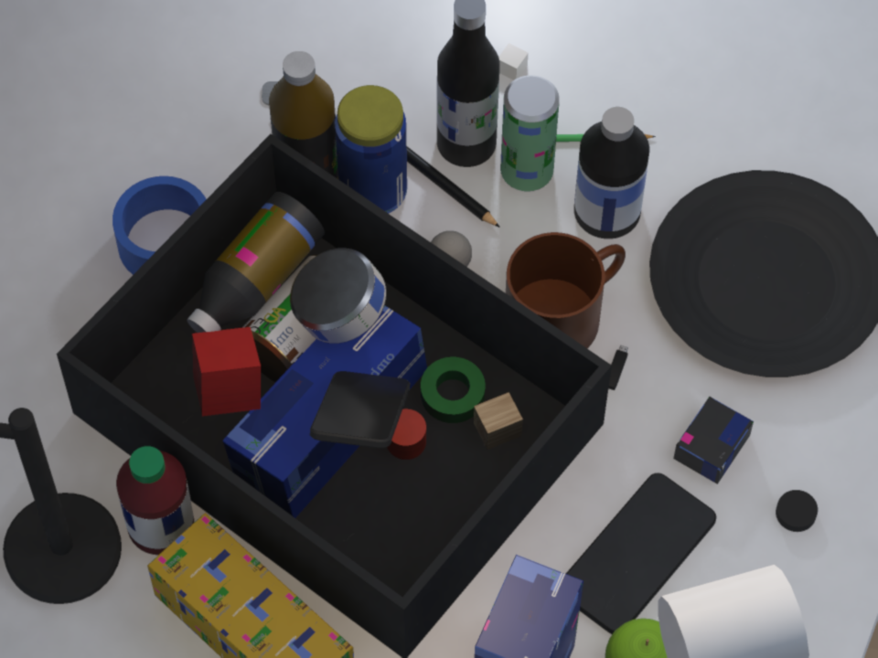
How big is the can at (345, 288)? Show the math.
Real size ≈ 8.4 cm
Endpoints: (304, 327), (371, 264)
Apparent size = √((371 - 304)² + (327 - 264)²) = 92 px
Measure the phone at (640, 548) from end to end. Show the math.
Real size ≈ 15.5 cm
Endpoints: (585, 614), (688, 491)
Apparent size = √((688 - 585)² + (614 - 491)²) = 160 px
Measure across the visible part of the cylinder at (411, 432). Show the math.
Real size ≈ 4.5 cm
Endpoints: (401, 459), (419, 414)
Apparent size = √((419 - 401)² + (459 - 414)²) = 48 px
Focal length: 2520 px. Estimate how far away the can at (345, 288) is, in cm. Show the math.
Depth = focal length × real size / apparent size = 2520 × 8.4 / 92 = 230.1 cm
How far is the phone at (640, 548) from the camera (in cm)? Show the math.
Depth = focal length × real size / apparent size = 2520 × 15.5 / 160 = 244.1 cm
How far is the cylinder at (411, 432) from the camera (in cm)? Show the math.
Depth = focal length × real size / apparent size = 2520 × 4.5 / 48 = 236.2 cm
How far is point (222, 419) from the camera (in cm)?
236.7
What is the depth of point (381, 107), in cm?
236.7
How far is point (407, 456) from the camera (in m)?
2.341
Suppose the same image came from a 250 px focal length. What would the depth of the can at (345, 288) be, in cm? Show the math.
Depth = focal length × real size / apparent size = 250 × 8.4 / 92 = 22.8 cm
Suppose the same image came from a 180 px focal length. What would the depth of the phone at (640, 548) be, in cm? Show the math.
Depth = focal length × real size / apparent size = 180 × 15.5 / 160 = 17.4 cm
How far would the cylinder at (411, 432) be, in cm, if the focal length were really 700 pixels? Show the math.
Depth = focal length × real size / apparent size = 700 × 4.5 / 48 = 65.6 cm
